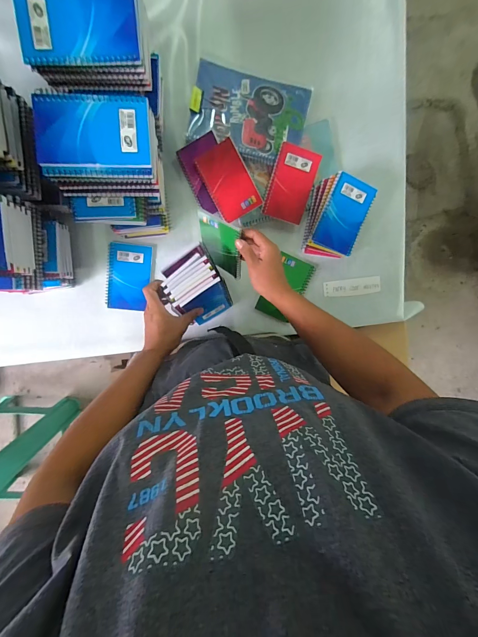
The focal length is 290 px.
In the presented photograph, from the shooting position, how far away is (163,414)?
255 millimetres

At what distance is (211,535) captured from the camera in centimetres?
17.4

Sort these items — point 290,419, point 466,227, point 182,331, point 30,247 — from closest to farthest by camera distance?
1. point 290,419
2. point 30,247
3. point 182,331
4. point 466,227

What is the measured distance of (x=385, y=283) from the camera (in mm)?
624

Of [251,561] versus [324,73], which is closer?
[251,561]

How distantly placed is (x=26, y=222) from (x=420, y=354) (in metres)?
1.783

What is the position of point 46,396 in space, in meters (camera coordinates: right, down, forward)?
(-0.943, 0.383, 1.404)

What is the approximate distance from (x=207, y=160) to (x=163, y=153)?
9.1 cm

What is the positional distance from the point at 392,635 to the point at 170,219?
591mm

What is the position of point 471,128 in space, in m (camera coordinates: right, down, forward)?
(1.169, -0.954, 1.446)

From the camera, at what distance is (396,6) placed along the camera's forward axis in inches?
21.36

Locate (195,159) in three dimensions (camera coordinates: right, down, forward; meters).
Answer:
(-0.082, -0.299, 0.540)

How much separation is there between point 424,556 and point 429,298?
1687 millimetres

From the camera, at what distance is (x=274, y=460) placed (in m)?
0.204

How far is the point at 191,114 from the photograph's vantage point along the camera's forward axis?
0.537m

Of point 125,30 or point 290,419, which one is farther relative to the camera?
point 125,30

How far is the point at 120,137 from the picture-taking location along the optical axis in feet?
1.150

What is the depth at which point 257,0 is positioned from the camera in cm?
54.1

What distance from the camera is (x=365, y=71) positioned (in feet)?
1.775

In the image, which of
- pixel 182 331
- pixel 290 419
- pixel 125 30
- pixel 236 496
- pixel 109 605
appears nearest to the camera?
pixel 109 605

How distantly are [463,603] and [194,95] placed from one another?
27.22 inches

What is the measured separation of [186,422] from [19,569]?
0.469 ft

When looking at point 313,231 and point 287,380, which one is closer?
point 287,380
